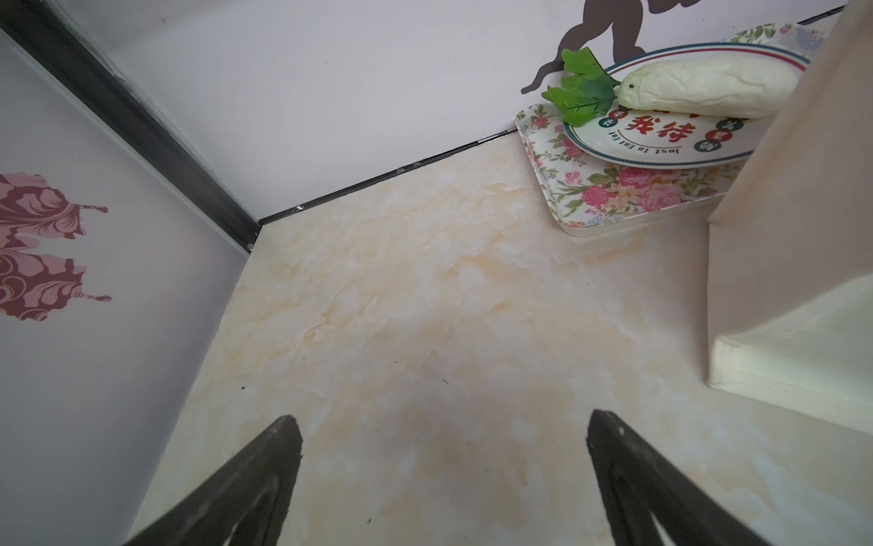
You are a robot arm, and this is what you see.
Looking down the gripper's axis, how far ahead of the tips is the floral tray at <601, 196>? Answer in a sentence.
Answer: The approach-axis offset between the TCP and the floral tray at <601, 196> is 21 centimeters.
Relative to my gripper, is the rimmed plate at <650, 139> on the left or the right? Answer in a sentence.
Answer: Relative to my fingers, the rimmed plate at <650, 139> is on my right.
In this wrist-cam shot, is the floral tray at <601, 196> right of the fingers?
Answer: Yep
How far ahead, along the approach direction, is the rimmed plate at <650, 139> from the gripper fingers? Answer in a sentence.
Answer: The forward offset of the rimmed plate at <650, 139> from the gripper's fingertips along the gripper's axis is 25 centimeters.
